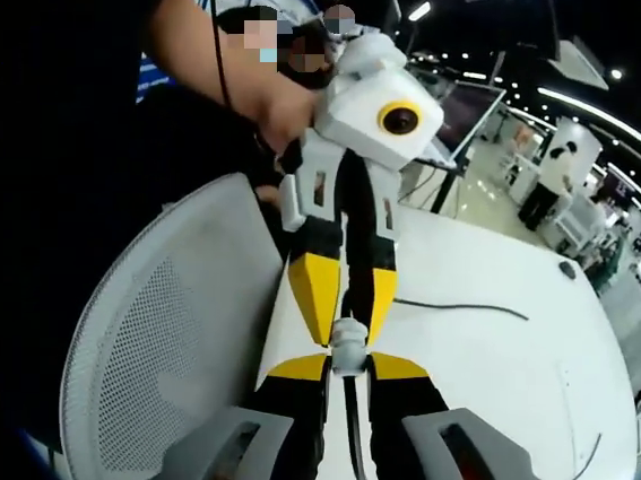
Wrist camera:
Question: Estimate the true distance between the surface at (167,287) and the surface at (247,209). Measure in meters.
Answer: approx. 0.150 m

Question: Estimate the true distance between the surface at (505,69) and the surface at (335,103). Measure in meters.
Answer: approx. 5.859 m

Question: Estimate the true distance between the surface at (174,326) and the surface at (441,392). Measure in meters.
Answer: approx. 0.339 m

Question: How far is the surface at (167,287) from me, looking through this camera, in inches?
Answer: approx. 8.0 in

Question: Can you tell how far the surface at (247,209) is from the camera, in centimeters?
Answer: approx. 31.1 cm

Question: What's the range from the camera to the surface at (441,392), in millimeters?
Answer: approx. 248 mm

